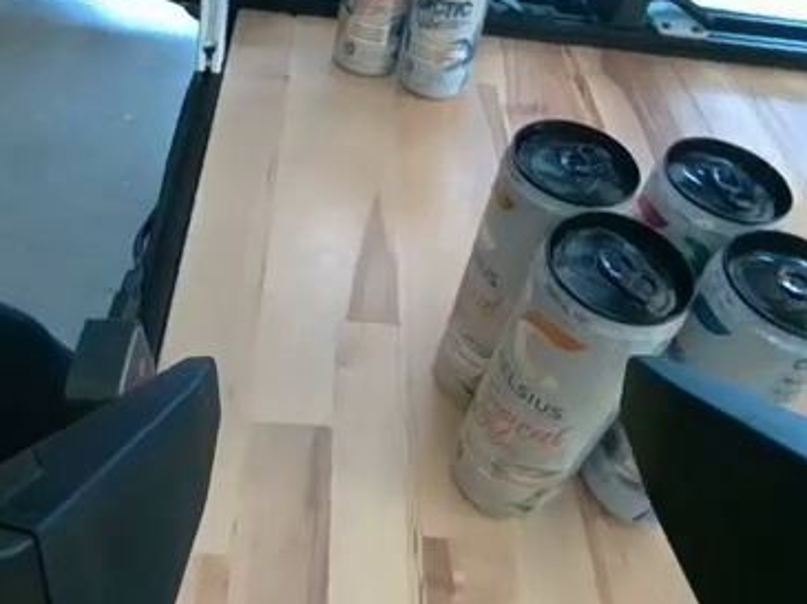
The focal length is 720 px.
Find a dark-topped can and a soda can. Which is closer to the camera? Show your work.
Dark-topped can: pixel (715, 193), depth ≈ 29.4 cm
Soda can: pixel (602, 306), depth ≈ 24.3 cm
Comparison: 24.3 < 29.4
Answer: soda can
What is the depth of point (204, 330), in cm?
40.4
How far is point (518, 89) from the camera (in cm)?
61.8
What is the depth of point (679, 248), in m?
0.291
